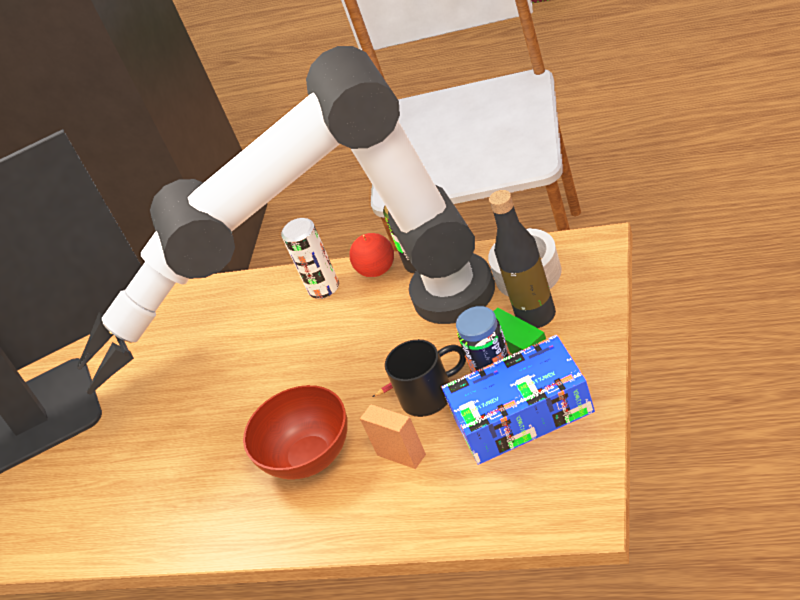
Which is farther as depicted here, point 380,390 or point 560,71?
point 560,71

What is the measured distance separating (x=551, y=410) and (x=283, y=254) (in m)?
2.035

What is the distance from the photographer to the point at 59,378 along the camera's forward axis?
83.69 inches

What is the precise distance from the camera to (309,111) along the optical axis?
172.9 cm

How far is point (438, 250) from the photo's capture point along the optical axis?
6.168ft

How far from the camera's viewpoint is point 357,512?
1766 mm

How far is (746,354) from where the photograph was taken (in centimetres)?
295.9

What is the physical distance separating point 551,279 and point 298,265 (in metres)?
0.395

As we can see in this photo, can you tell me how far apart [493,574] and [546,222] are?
1.084 metres

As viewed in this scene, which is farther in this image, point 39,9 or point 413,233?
point 39,9

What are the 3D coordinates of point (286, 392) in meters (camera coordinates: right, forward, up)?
(-0.162, 1.880, -0.132)

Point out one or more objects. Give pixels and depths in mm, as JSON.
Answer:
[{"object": "bottle", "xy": [520, 264], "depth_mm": 1827}, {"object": "bowl", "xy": [296, 432], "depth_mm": 1893}]

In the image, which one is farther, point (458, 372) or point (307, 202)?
point (307, 202)

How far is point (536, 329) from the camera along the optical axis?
6.146 ft

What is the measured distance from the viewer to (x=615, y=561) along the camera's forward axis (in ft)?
5.325

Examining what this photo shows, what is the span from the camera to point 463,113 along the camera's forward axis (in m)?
3.124

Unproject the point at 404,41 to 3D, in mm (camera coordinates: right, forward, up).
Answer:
(11, 3108, 612)

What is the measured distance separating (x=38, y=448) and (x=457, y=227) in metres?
0.736
